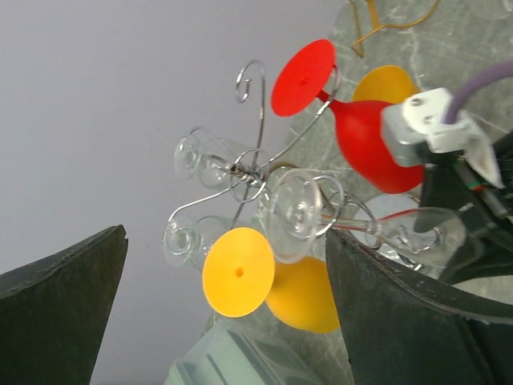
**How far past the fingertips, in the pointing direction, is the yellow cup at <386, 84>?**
about 32 cm

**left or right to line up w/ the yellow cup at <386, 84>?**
right

